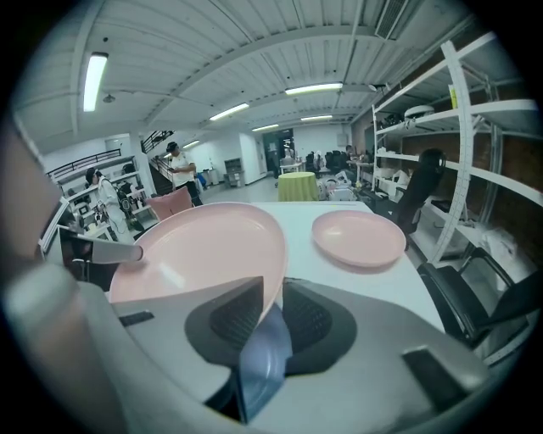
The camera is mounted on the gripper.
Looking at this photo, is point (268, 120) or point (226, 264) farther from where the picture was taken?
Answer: Point (268, 120)
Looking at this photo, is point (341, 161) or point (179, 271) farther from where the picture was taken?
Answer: Point (341, 161)
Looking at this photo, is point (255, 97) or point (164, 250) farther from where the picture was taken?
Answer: Point (255, 97)
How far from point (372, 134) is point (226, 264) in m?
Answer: 4.00 metres
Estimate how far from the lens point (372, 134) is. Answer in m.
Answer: 2.40 metres
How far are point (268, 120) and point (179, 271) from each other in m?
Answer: 6.29 metres
